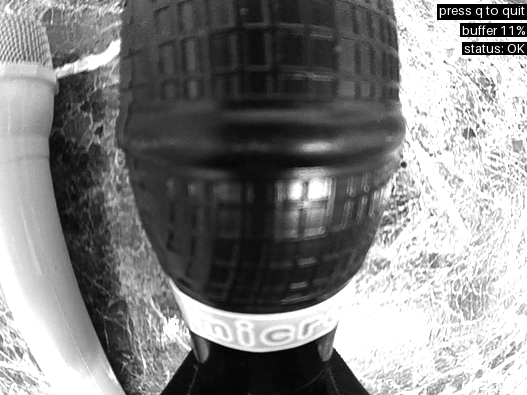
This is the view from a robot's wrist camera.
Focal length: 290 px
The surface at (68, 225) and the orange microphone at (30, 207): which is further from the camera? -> surface at (68, 225)
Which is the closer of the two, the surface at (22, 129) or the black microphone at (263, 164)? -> black microphone at (263, 164)
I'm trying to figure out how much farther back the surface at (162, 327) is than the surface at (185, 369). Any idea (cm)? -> 4.7
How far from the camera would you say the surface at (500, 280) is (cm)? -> 12.9
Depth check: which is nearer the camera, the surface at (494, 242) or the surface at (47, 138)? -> surface at (47, 138)
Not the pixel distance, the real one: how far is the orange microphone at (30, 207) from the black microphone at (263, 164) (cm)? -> 9.2
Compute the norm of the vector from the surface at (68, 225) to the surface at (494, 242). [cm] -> 22.2
